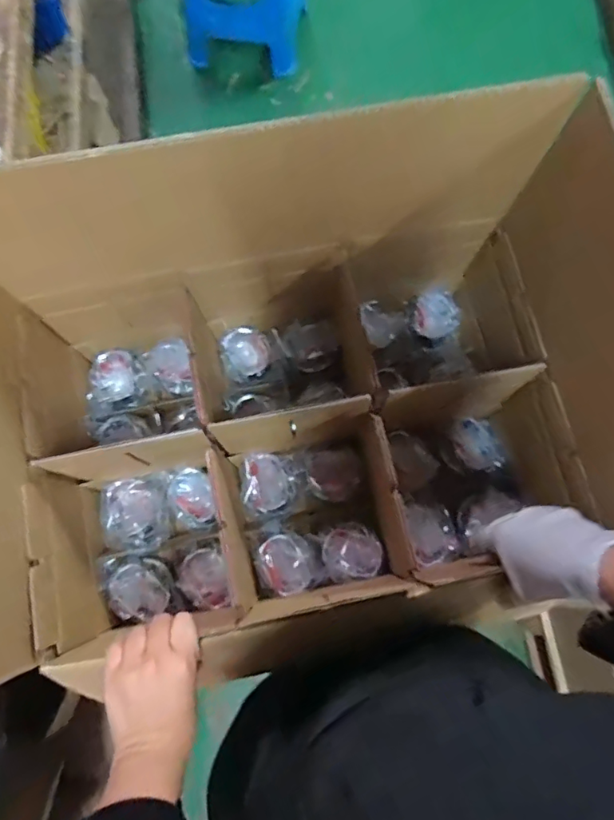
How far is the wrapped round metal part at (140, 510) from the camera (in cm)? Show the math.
Endpoints: (135, 478), (135, 552)
Physical span ≈ 9.2 cm
Apparent span = 552 - 478 = 74 px
Focal length ≈ 510 px
Depth = focal length · physical span / apparent span = 510 · 9.2 / 74 = 63.4 cm
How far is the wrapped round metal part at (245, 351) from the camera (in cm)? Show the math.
Endpoints: (245, 326), (245, 381)
Physical span ≈ 7.5 cm
Apparent span = 381 - 326 = 55 px
Depth = focal length · physical span / apparent span = 510 · 7.5 / 55 = 69.5 cm
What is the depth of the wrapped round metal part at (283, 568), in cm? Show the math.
Endpoints: (254, 565), (318, 565)
Physical span ≈ 7.8 cm
Apparent span = 318 - 254 = 64 px
Depth = focal length · physical span / apparent span = 510 · 7.8 / 64 = 62.2 cm
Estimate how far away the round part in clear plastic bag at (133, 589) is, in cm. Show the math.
Endpoints: (102, 589), (173, 589)
Physical span ≈ 8.6 cm
Apparent span = 173 - 102 = 71 px
Depth = focal length · physical span / apparent span = 510 · 8.6 / 71 = 61.8 cm
